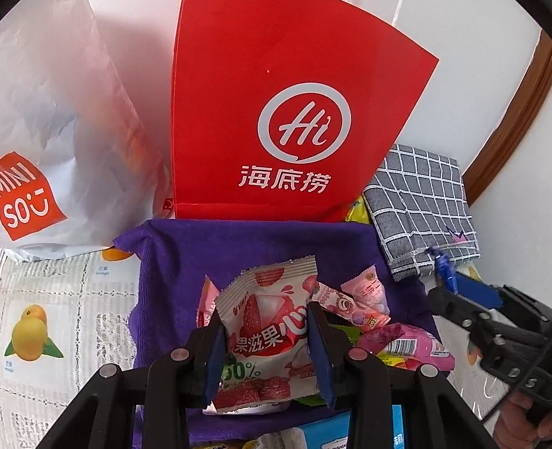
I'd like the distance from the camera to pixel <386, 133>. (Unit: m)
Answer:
about 0.224 m
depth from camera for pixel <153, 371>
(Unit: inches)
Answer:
about 2.4 in
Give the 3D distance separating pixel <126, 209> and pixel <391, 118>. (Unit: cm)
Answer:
about 27.9 cm
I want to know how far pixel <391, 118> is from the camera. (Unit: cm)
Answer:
about 20.8 cm
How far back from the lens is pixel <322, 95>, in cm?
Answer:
about 17.8 cm
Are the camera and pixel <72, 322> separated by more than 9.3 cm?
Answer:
yes
